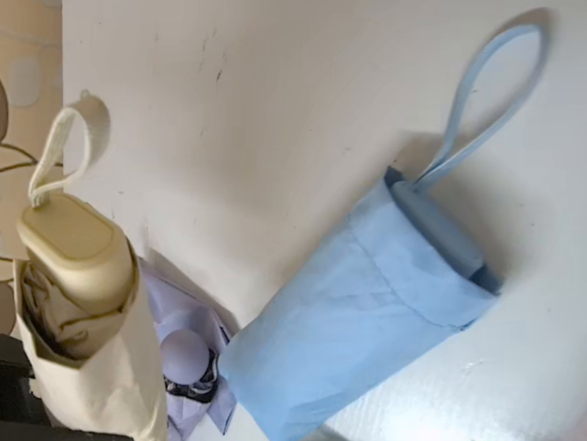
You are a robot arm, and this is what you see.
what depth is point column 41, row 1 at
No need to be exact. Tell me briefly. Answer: Depth: 58 cm.
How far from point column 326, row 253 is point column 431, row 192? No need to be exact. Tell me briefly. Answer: Just about 6 cm.
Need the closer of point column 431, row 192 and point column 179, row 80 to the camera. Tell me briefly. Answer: Point column 431, row 192 is closest.
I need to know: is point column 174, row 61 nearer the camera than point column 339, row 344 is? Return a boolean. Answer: False
